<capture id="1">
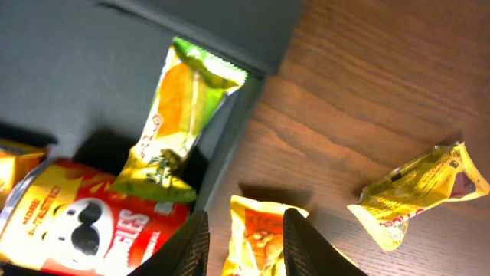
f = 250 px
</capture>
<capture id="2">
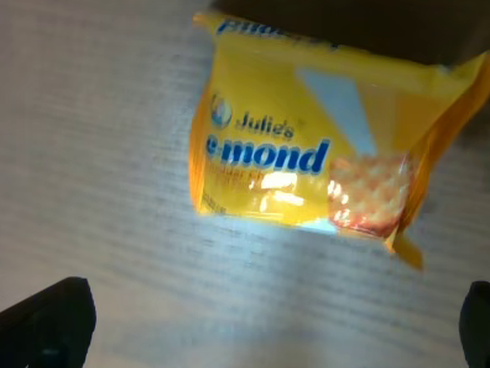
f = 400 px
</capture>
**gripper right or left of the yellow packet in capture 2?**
left

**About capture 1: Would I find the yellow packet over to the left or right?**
right

